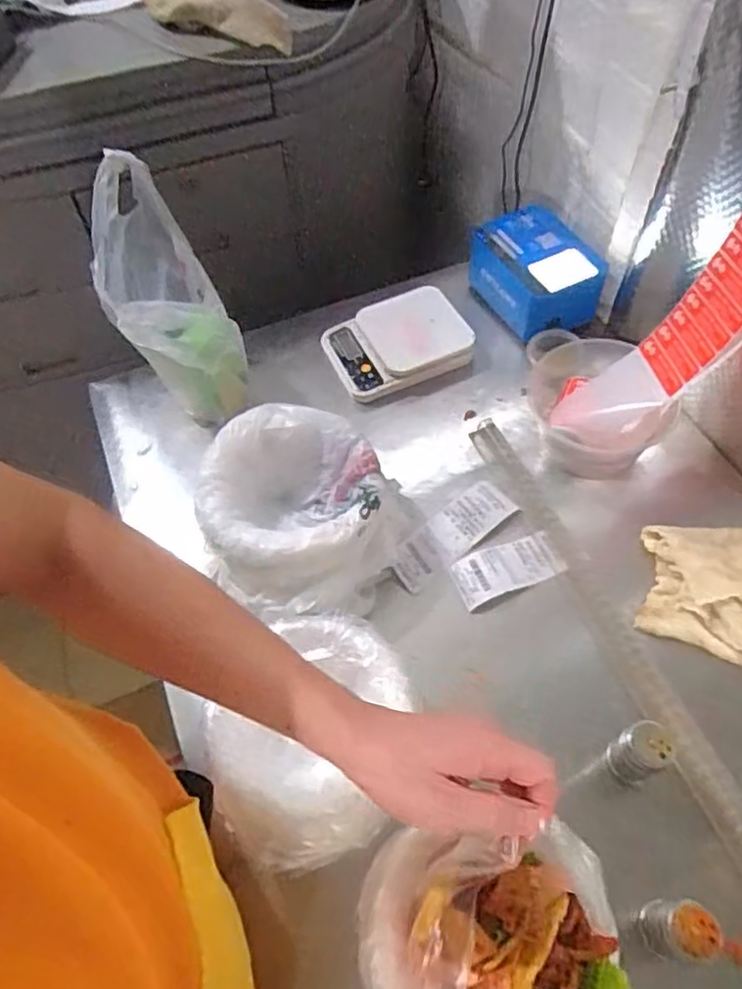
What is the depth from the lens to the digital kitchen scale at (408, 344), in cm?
95.5
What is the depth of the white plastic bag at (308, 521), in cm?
75.0
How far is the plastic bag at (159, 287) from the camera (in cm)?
82.9
